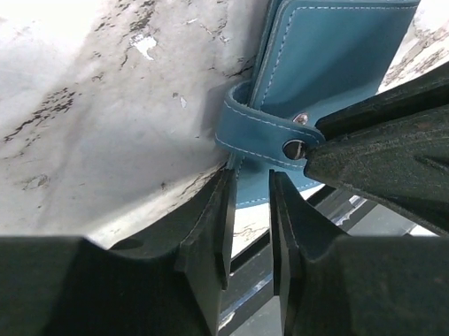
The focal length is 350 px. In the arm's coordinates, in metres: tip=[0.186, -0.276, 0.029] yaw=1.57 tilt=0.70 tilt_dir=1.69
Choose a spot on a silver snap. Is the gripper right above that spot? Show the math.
Silver snap: at (295, 148)
Spot straight below the gripper: (250, 177)
Offset right in the image ≈ 0.009 m
Offset up in the image ≈ 0.026 m
Image right, in the arm's axes = (cos(yaw), sin(yaw)) = (cos(1.57), sin(1.57)) = (0.001, 1.000)
Image up, in the arm's axes = (-sin(yaw), cos(yaw)) = (-1.000, 0.001)
Move = offset right × image right + offset up × image up = 0.009 × (0.001, 1.000) + 0.026 × (-1.000, 0.001) = (-0.026, 0.009) m
New position = tip + move = (0.186, -0.276) + (-0.026, 0.009) = (0.160, -0.267) m
Distance to move = √((-0.026)² + 0.009²) = 0.028 m
Lined up (within 0.02 m)? 0.028 ≥ 0.02, so no
